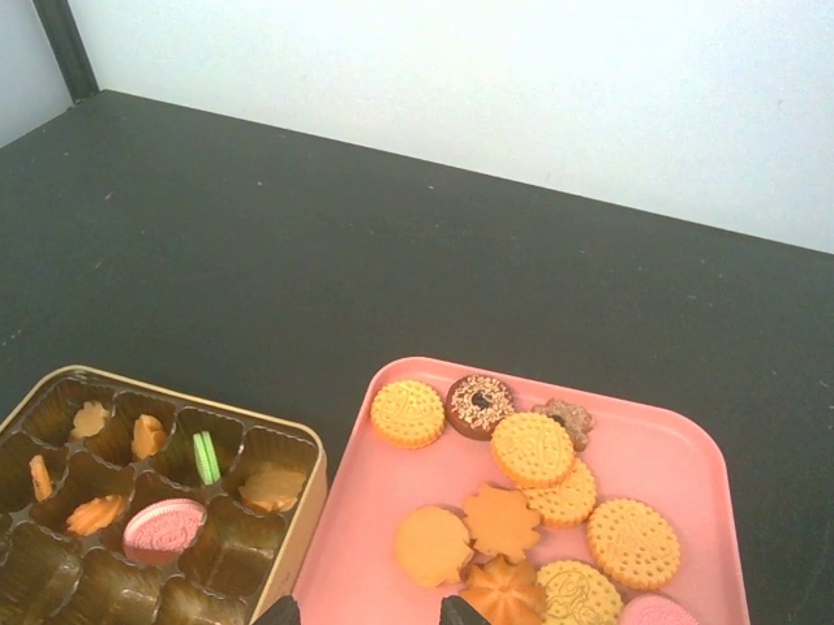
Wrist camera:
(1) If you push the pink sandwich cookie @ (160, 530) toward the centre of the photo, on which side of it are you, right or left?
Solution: Left
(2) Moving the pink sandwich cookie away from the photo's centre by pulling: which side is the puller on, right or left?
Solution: Left
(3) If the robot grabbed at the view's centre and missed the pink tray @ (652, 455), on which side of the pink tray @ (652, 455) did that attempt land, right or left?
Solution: Left
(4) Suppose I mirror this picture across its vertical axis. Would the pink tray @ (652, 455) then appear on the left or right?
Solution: Left
